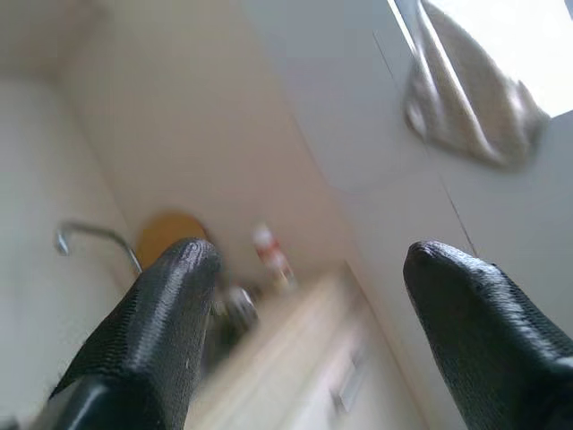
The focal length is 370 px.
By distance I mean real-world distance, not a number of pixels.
[INFO] d(the point at <67, 12>, the point at <126, 67>): 6 in
[INFO] 3D distance between the point at <105, 335> and the point at <241, 215>: 31 in
[INFO] the point at <67, 12> distance from lens: 33 in
[INFO] the point at <454, 223> range from camera: 26 in
[INFO] range to the point at <126, 67>: 35 in
[INFO] the point at <241, 215> distance to camera: 34 in
[INFO] depth to the point at <140, 51>: 34 in
